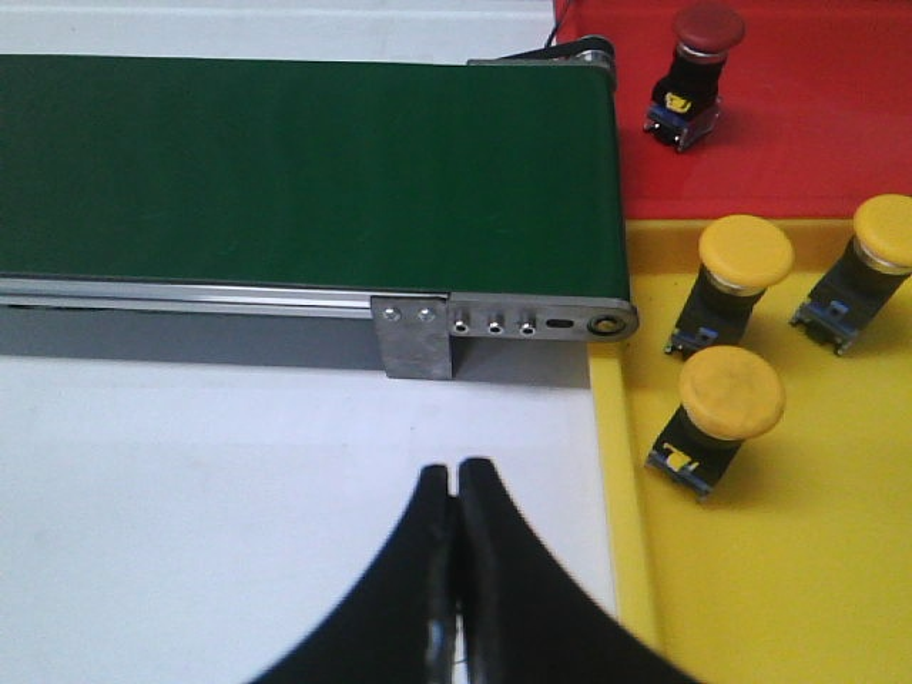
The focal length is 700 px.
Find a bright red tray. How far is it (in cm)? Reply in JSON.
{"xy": [812, 136], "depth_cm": 43.2}
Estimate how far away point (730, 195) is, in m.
0.409
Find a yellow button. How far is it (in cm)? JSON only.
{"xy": [733, 392], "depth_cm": 26.2}
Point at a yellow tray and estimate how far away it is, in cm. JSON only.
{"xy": [777, 580], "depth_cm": 29.5}
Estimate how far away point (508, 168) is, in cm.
33.5
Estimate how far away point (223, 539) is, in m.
0.317
